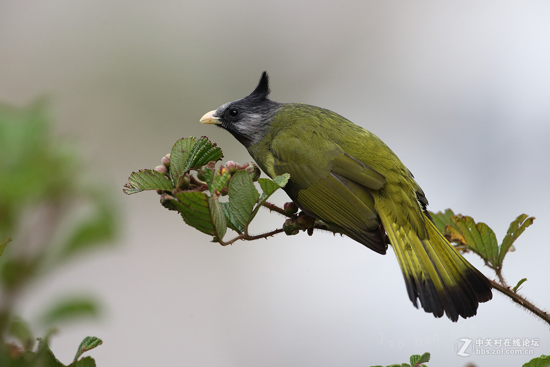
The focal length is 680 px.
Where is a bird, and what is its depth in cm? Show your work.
Position in the image: (356, 192)
Endpoints: (244, 98), (486, 300)
Span in the image = sqrt((486 - 244)**2 + (300 - 98)**2) = 315 px
True span ~ 20.9 cm
Depth = focal length * true span / span in the image = 680 * 20.9 / 315 = 45.1 cm
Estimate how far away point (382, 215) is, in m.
0.434
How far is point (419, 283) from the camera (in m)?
0.396
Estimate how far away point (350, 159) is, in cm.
46.0
